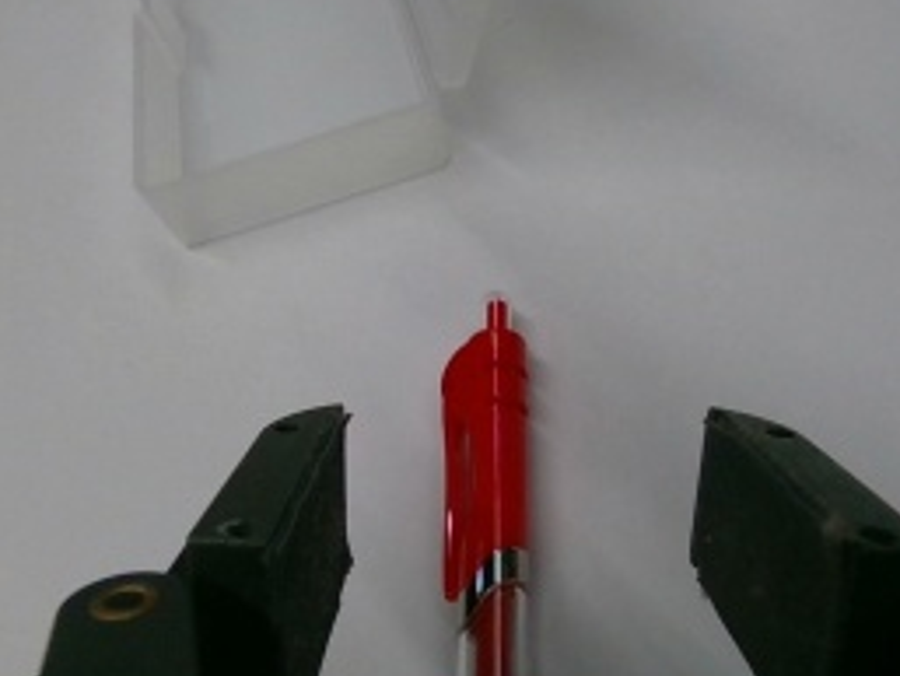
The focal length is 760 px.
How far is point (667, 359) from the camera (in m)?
0.146
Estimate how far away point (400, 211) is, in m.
0.179
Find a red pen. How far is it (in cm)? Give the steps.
Position in the image: (488, 565)
Opposite edges: (448, 562), (528, 561)
Apparent size = sqrt((528 - 448)^2 + (562 - 561)^2) = 80 px
Physical size ≈ 1.4 cm
Depth = focal length * physical size / apparent size = 760 * 1.4 / 80 = 13.3 cm
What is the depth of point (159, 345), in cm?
17.3
